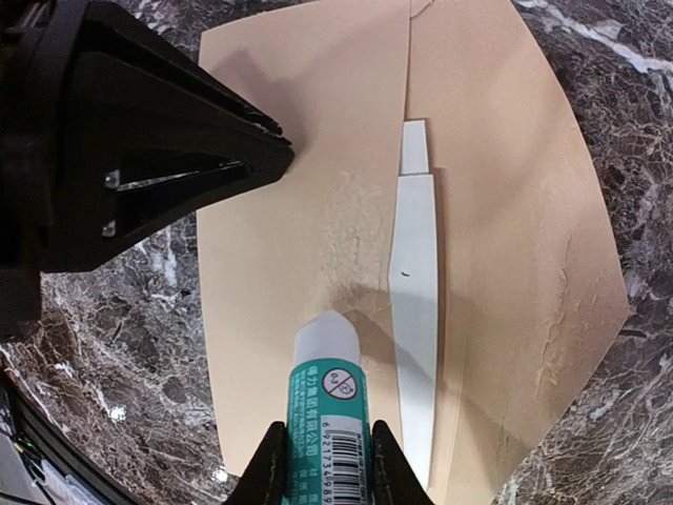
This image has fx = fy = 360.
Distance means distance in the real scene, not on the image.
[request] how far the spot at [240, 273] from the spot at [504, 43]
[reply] Close to 13.3 cm.
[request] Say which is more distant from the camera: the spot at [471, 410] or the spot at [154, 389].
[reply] The spot at [154, 389], by depth.
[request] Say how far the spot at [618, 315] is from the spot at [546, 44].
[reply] roughly 10.1 cm
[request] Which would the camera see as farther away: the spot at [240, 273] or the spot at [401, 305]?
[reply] The spot at [240, 273] lies farther out.
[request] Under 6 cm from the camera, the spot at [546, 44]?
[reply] No
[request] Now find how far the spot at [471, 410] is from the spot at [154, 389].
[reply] My estimate is 16.0 cm.
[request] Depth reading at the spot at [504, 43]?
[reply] Looks like 10.0 cm.
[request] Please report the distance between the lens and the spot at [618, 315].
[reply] The depth is 10.1 cm.
